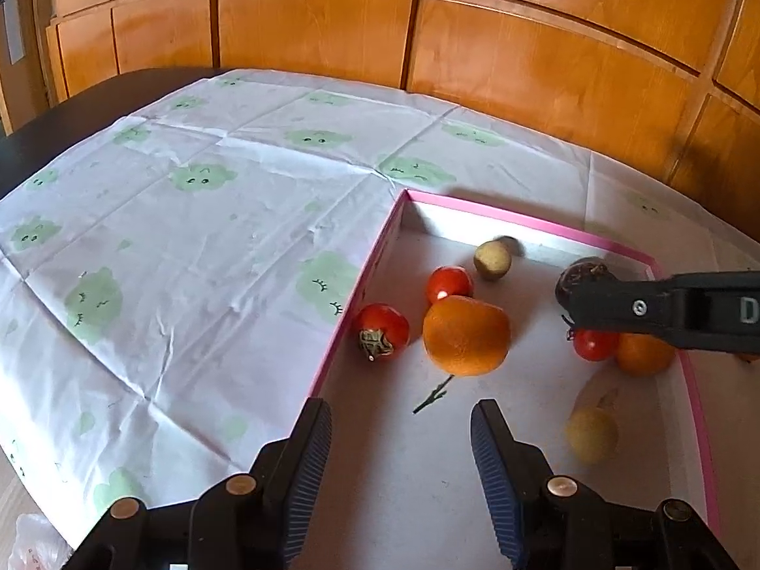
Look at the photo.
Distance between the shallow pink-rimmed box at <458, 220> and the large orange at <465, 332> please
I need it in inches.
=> Roughly 4.4 inches
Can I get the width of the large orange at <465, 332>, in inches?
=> Roughly 1.6 inches
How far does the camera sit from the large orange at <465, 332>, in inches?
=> Roughly 6.9 inches
